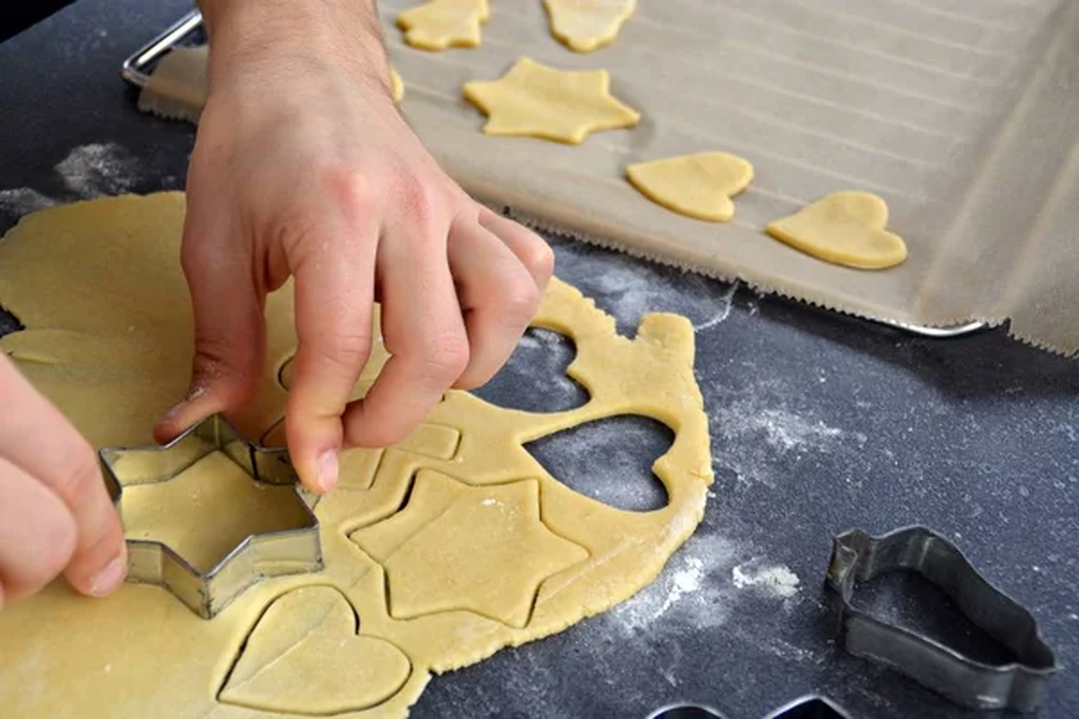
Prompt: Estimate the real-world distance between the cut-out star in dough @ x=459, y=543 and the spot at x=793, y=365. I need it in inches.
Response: 6.3 inches

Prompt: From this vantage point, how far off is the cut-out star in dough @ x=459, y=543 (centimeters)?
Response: 65.0 centimeters

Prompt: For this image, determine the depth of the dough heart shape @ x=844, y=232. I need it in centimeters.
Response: 80.2 centimeters

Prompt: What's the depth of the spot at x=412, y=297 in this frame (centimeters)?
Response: 61.6 centimeters

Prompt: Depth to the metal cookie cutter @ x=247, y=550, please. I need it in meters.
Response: 0.616 meters

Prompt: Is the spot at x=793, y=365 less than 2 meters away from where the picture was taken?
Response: yep

